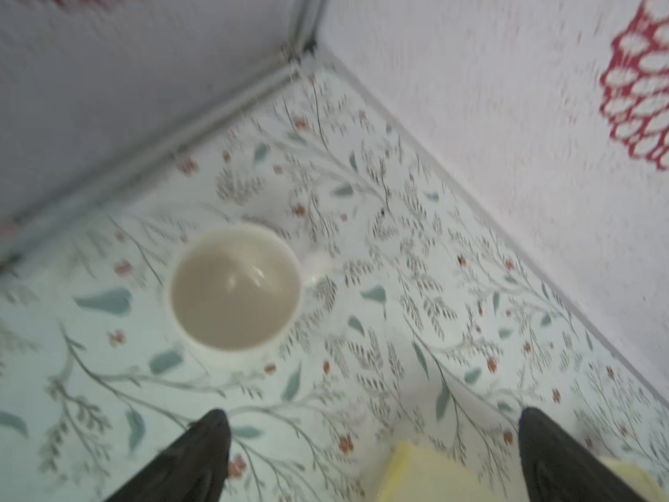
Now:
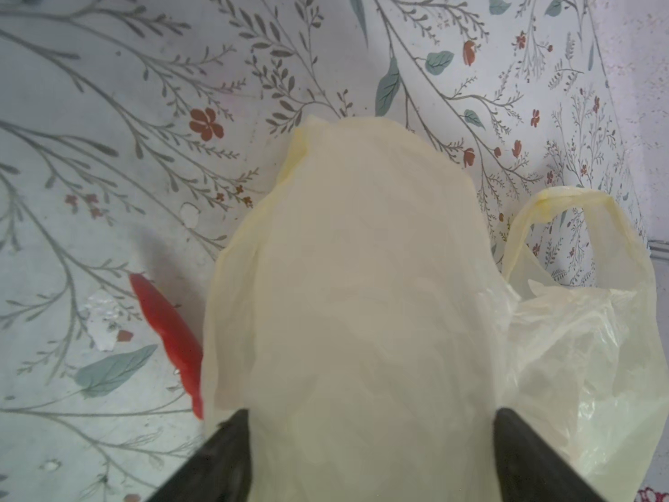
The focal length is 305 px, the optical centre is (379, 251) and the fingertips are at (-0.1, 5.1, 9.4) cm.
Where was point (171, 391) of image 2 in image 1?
out of view
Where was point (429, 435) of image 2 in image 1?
out of view
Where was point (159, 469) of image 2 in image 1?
out of view
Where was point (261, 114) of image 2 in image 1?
[372, 432]
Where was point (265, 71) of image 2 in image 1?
[375, 406]
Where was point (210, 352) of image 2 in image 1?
out of view
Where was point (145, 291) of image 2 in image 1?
out of view
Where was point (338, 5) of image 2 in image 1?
[411, 363]
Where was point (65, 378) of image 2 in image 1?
out of view
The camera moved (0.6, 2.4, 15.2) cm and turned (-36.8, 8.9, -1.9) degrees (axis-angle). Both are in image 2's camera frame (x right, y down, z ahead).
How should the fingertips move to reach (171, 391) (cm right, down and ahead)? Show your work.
Same point in image 1: out of view, so can't triangulate
Depth by eye ≈ 15.9 cm
Right of the camera ≈ -10.8 cm
Down from the camera ≈ 6.8 cm
From the fingertips = (right, down, depth) - fingertips = (-10.8, 6.8, 15.9) - (-0.1, 5.1, 9.4) = (-10.7, 1.7, 6.5) cm
Would closing now pinch that exact spot? no
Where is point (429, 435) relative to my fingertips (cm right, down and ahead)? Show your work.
Same point in image 1: out of view, so can't triangulate
Depth by eye ≈ 10.4 cm
Right of the camera ≈ 1.8 cm
Down from the camera ≈ 5.9 cm
From the fingertips = (right, down, depth) - fingertips = (1.8, 5.9, 10.4) - (-0.1, 5.1, 9.4) = (1.9, 0.8, 1.0) cm
Would closing now pinch that exact spot? maybe
